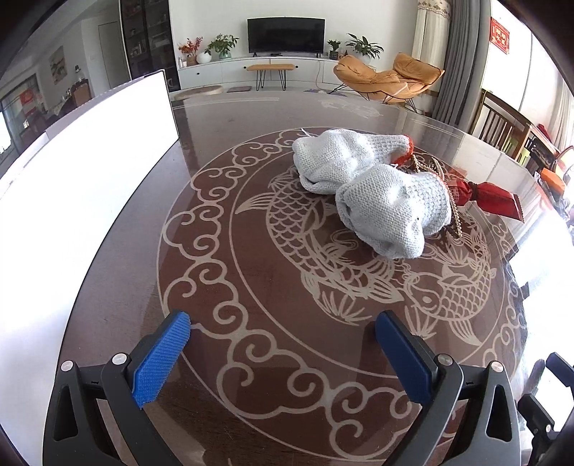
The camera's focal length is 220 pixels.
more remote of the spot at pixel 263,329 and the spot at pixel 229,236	The spot at pixel 229,236.
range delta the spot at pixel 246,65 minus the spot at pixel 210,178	174.5 cm.
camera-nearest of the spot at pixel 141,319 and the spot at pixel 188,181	The spot at pixel 141,319.
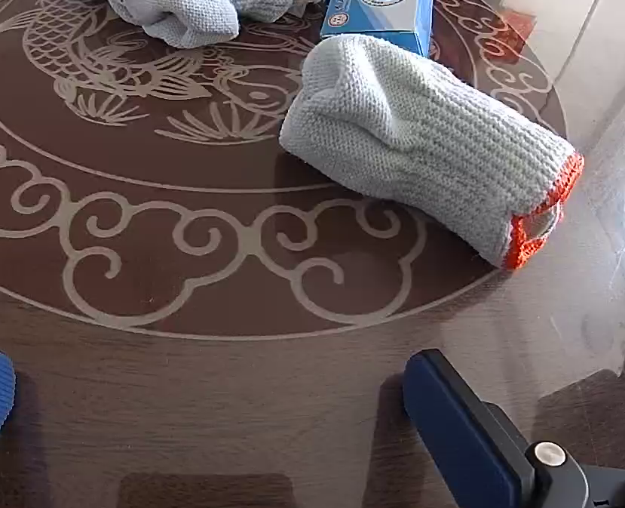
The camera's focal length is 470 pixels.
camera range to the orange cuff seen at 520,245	13.2 cm.
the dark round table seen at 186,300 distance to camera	12.6 cm.
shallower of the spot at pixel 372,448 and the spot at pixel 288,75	The spot at pixel 372,448.
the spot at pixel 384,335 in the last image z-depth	13.2 cm.
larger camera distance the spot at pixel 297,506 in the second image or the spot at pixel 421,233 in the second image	The spot at pixel 421,233 in the second image.
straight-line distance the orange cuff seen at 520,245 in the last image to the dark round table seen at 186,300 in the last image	10.0 cm.
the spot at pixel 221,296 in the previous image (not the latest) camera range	12.6 cm.
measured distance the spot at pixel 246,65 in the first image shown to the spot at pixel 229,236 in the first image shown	283.1 cm.
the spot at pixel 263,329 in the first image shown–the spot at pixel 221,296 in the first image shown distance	3.2 cm.
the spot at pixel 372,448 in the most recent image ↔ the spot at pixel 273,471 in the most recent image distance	2.6 cm.
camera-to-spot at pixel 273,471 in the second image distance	10.7 cm.
